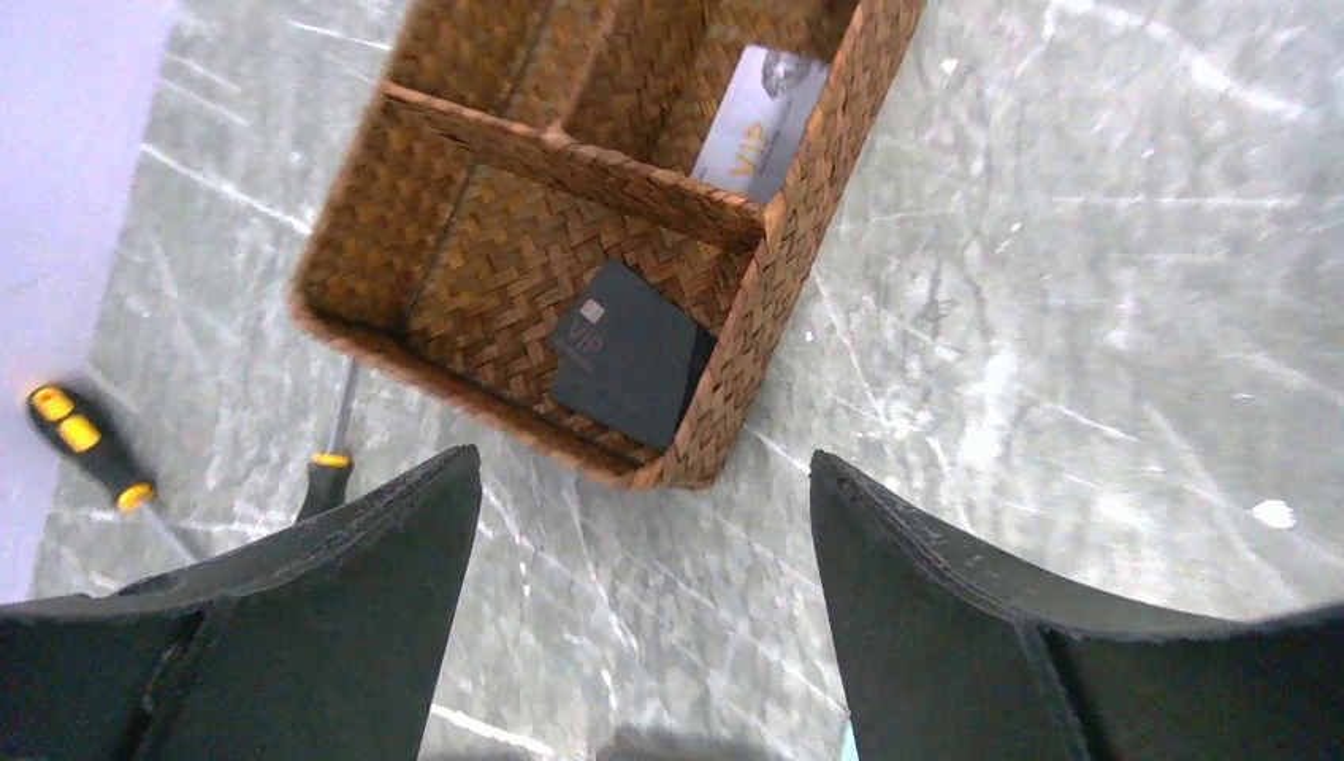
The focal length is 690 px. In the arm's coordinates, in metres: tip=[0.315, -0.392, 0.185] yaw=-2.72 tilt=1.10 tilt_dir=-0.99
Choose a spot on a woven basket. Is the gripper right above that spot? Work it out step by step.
Woven basket: pixel (446, 308)
Going straight down, the gripper lands at: (768, 490)
Error right in the image: about -0.167 m
Error up in the image: about 0.094 m
Image right, in the arm's axes = (cos(yaw), sin(yaw)) = (cos(-2.72), sin(-2.72)) = (-0.912, -0.409)
Image up, in the arm's axes = (-sin(yaw), cos(yaw)) = (0.409, -0.912)
Move = error right * image right + error up * image up = -0.167 * (-0.912, -0.409) + 0.094 * (0.409, -0.912) = (0.191, -0.017) m
Goal = tip + move = (0.315, -0.392) + (0.191, -0.017) = (0.506, -0.409) m
Distance to move = sqrt(0.191^2 + (-0.017)^2) = 0.192 m
Lined up (within 0.02 m)? 0.192 >= 0.02, so no
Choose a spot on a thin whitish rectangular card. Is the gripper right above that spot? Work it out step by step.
Thin whitish rectangular card: pixel (753, 138)
Going straight down, the gripper lands at: (768, 490)
Error right in the image: about -0.001 m
Error up in the image: about 0.161 m
Image right, in the arm's axes = (cos(yaw), sin(yaw)) = (cos(-2.72), sin(-2.72)) = (-0.912, -0.409)
Image up, in the arm's axes = (-sin(yaw), cos(yaw)) = (0.409, -0.912)
Move = error right * image right + error up * image up = -0.001 * (-0.912, -0.409) + 0.161 * (0.409, -0.912) = (0.067, -0.146) m
Goal = tip + move = (0.315, -0.392) + (0.067, -0.146) = (0.382, -0.538) m
Distance to move = sqrt(0.067^2 + (-0.146)^2) = 0.161 m
Lined up (within 0.02 m)? 0.161 >= 0.02, so no
